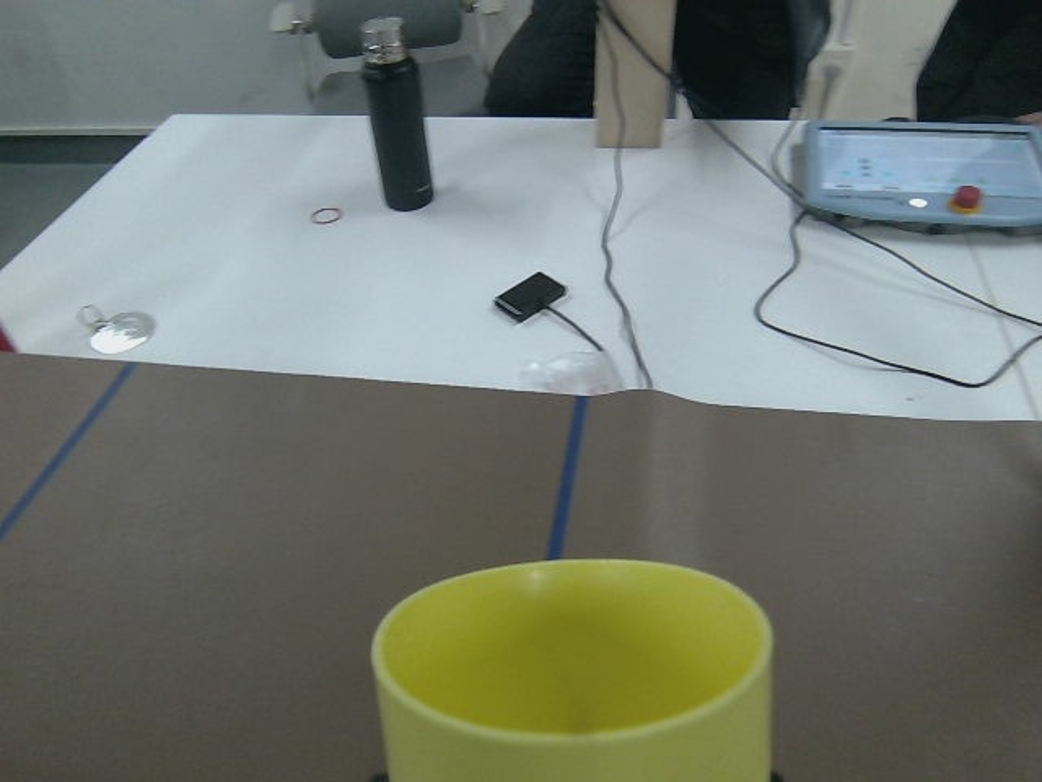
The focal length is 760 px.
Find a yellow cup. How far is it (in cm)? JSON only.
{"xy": [565, 668], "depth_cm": 14.9}
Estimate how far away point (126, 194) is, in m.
0.909
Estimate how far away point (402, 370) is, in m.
0.668
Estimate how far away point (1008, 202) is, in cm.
77.5
